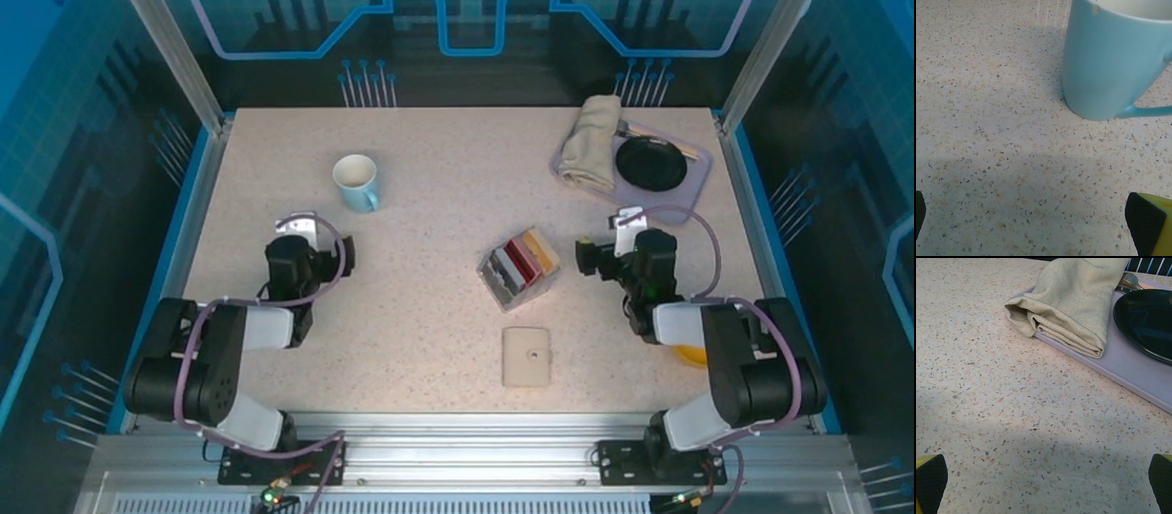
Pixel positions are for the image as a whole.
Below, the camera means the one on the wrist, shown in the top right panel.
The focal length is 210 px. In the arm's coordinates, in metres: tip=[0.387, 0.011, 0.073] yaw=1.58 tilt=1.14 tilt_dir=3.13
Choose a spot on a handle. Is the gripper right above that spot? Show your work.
Handle: pixel (1156, 111)
Where the gripper would land: (1020, 233)
Offset right in the image: about 0.109 m
Offset up in the image: about 0.085 m
Image right, in the arm's axes = (cos(yaw), sin(yaw)) = (cos(1.58), sin(1.58)) = (-0.009, 1.000)
Image up, in the arm's axes = (-sin(yaw), cos(yaw)) = (-1.000, -0.009)
Move = offset right * image right + offset up * image up = 0.109 * (-0.009, 1.000) + 0.085 * (-1.000, -0.009) = (-0.086, 0.108) m
New position = tip + move = (0.387, 0.011) + (-0.086, 0.108) = (0.301, 0.119) m
Length of the move = sqrt((-0.086)^2 + 0.108^2) = 0.138 m
Lined up (within 0.02 m)? 0.138 >= 0.02, so no
